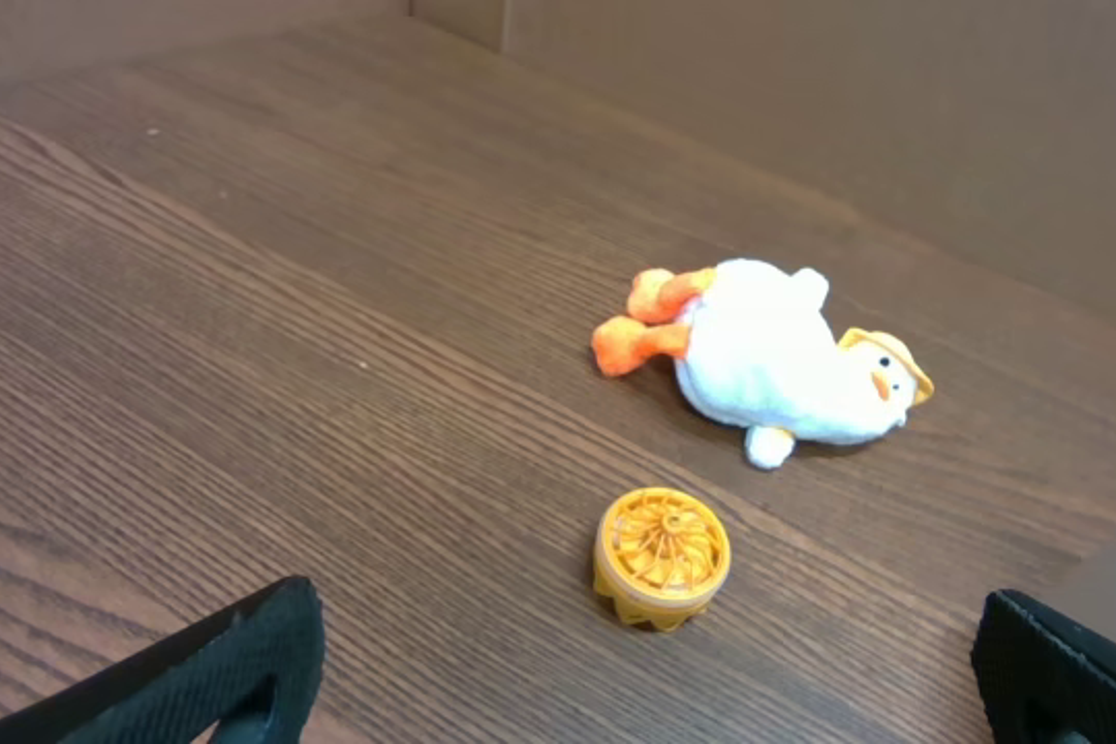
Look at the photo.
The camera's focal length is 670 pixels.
[request] Looking at this photo, what's the depth of the white plush duck? Tell me briefly.
[reply] The camera is 30.9 centimetres from the white plush duck.
[request] Planning a pinch grasp on the yellow round toy: how wide is it? Tell me briefly.
[reply] About 5.1 centimetres, judging by the image.
[request] What's the depth to the yellow round toy? Tell me briefly.
[reply] About 24.9 centimetres.
